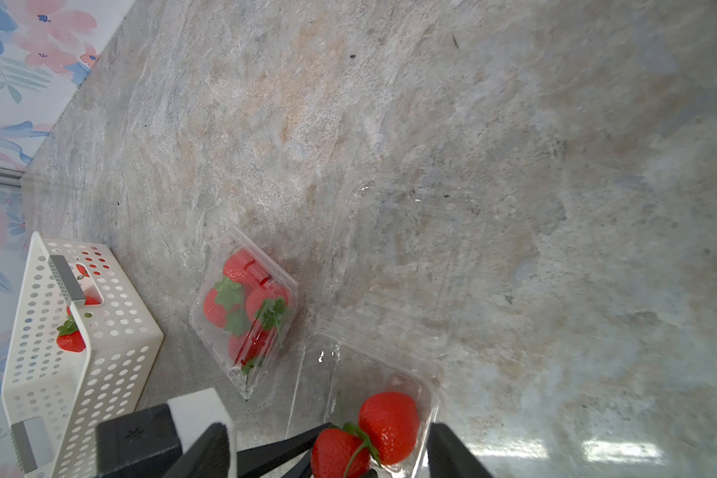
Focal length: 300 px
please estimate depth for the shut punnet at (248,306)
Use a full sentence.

Looking through the camera, the shut punnet at (248,306) is about 245 mm away.

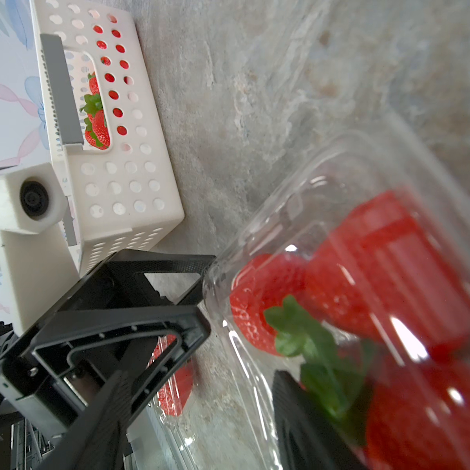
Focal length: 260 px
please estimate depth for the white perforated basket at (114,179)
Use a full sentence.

Looking through the camera, the white perforated basket at (114,179) is about 194 mm away.

